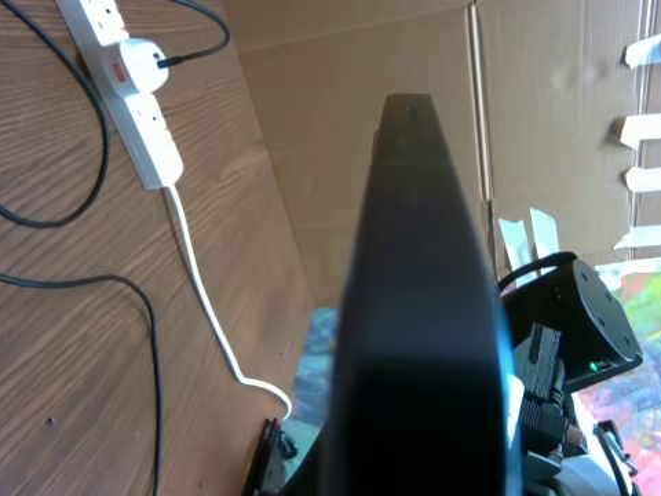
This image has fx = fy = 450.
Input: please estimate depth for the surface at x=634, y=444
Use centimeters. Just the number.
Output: 122.4
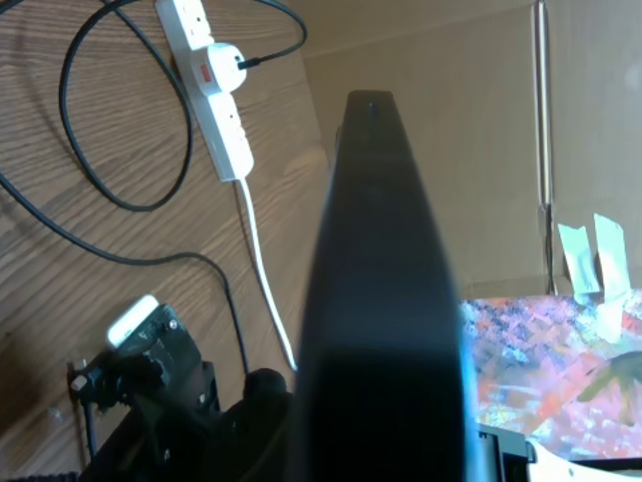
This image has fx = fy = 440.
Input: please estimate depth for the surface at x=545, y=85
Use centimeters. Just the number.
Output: 78.9
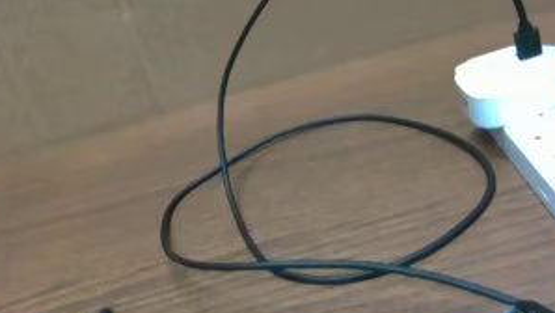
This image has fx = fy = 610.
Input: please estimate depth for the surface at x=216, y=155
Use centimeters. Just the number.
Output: 53.0
